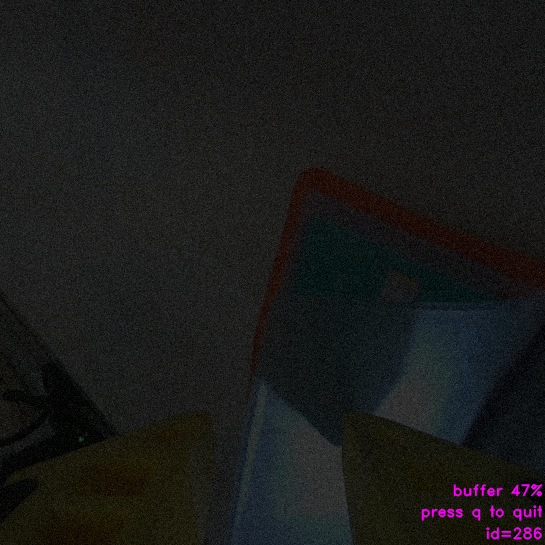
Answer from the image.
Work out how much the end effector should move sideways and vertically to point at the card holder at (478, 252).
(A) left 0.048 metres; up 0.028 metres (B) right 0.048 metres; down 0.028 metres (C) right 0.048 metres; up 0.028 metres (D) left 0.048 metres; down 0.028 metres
C
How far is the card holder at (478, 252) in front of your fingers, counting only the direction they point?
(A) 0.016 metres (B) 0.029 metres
B
